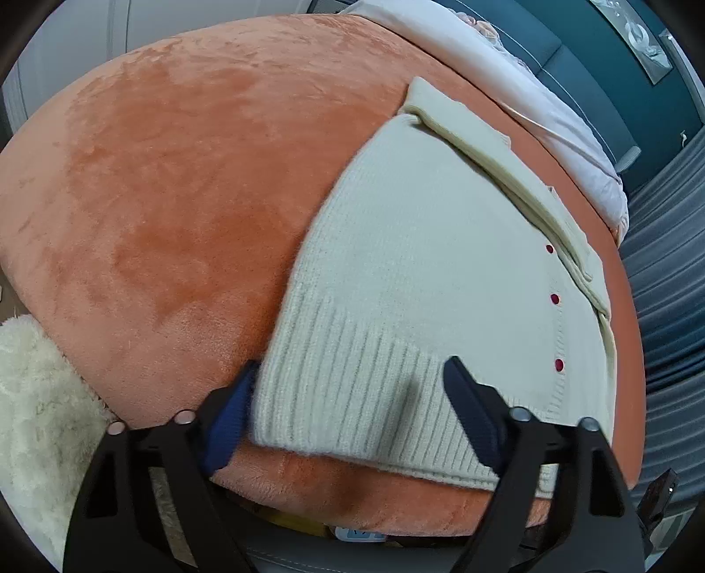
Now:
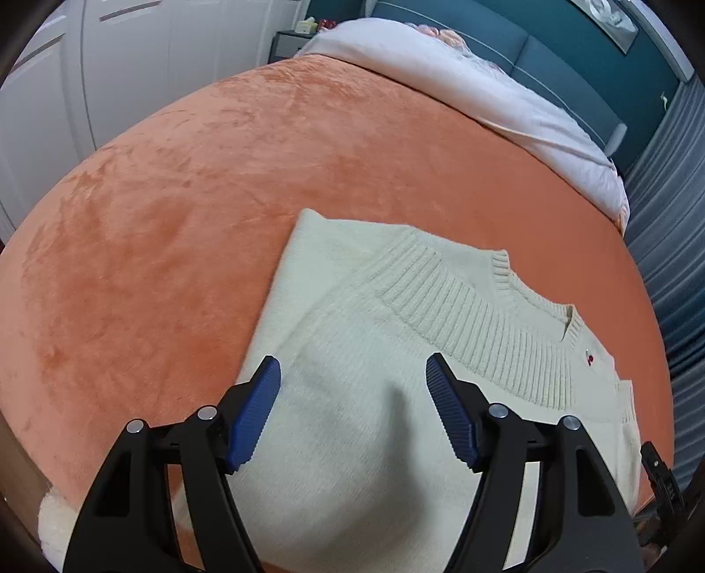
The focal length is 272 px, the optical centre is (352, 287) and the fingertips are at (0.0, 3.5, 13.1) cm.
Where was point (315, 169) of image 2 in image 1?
[362, 84]
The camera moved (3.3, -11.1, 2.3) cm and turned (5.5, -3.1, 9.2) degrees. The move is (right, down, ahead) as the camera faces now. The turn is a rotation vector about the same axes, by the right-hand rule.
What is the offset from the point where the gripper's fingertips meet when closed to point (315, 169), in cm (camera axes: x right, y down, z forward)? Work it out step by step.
Match in image 1: (362, 84)
Lens distortion: too large to triangulate
Depth by eye: about 30.6 cm
Right of the camera: about -4.5 cm
Down from the camera: about -14.3 cm
From the fingertips = (right, down, depth) - fingertips = (-4.5, -14.3, 30.6) - (0.0, 3.5, 13.1) = (-4.5, -17.8, 17.5) cm
Between the fingers? no
